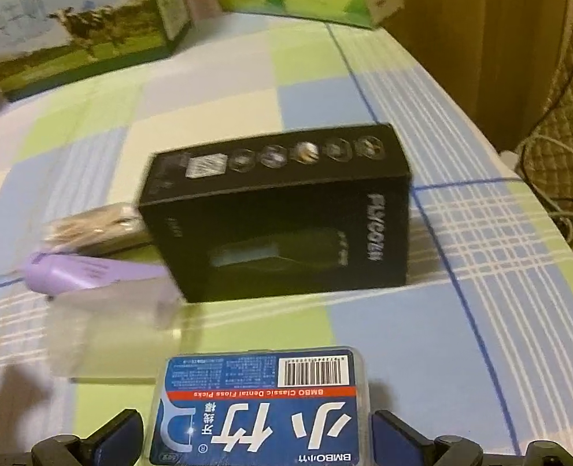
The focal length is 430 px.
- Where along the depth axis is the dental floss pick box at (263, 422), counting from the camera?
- about 0.122 meters
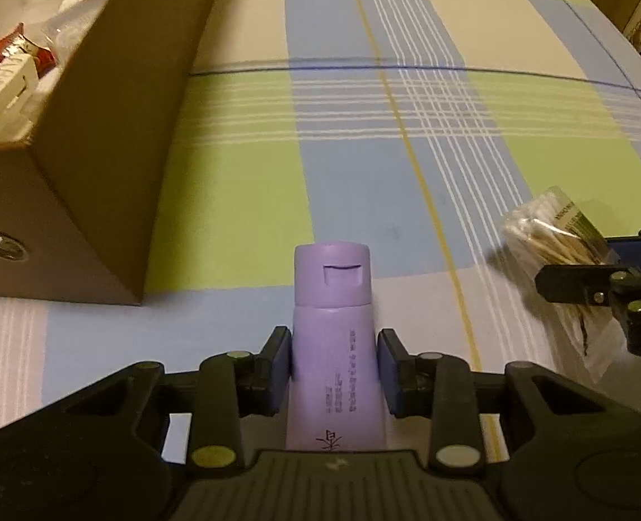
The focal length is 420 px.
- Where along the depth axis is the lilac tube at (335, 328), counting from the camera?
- about 0.136 meters
